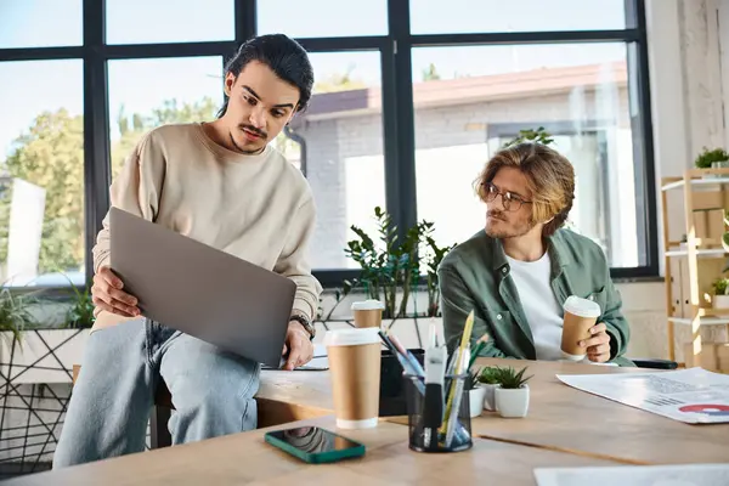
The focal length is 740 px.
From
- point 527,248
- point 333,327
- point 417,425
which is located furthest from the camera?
point 333,327

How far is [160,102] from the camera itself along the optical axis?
4.40 meters

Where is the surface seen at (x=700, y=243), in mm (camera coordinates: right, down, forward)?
(1749, 3, 3848)

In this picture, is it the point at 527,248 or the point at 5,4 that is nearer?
the point at 527,248

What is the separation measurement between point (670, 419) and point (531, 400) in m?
0.22

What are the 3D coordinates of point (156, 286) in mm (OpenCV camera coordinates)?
(-388, 80, 1377)

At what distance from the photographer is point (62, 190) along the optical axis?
4316 mm

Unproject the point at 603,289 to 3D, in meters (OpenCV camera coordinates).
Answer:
(0.71, 0.14, 2.19)

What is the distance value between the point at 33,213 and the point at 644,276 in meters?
3.61

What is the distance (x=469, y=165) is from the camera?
4.46 metres

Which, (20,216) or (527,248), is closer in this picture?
(527,248)

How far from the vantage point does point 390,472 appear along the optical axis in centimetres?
78

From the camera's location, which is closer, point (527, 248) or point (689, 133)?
point (527, 248)

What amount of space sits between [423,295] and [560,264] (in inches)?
81.3

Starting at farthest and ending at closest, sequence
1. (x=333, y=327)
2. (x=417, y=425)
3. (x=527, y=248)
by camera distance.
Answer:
1. (x=333, y=327)
2. (x=527, y=248)
3. (x=417, y=425)

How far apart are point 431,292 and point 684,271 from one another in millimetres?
1389

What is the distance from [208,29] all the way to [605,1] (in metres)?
2.43

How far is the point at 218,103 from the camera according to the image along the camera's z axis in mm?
4414

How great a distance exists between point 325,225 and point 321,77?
90cm

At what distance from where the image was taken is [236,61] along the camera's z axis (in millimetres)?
1880

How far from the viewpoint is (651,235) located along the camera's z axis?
4418 mm

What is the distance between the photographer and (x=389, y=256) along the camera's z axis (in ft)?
13.1

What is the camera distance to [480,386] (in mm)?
1088
